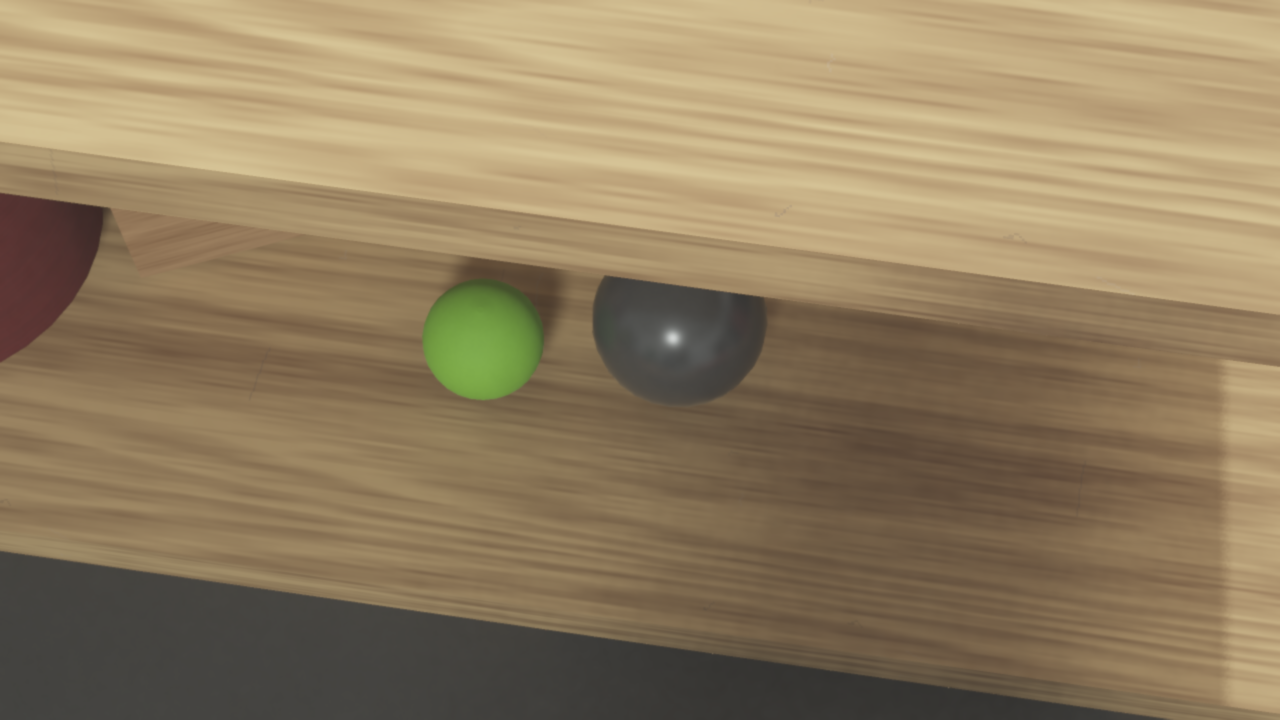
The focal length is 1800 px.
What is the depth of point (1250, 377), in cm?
42.9
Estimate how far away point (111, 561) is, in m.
0.411
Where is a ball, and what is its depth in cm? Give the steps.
Pixel: (676, 339)
Edges: (593, 334), (758, 357)
Size in pixels = √((758 − 593)² + (357 − 334)²) = 167 px
Physical size ≈ 3.7 cm
Depth = focal length × physical size / size in pixels = 1800 × 3.7 / 167 = 39.9 cm
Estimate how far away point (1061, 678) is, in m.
0.394
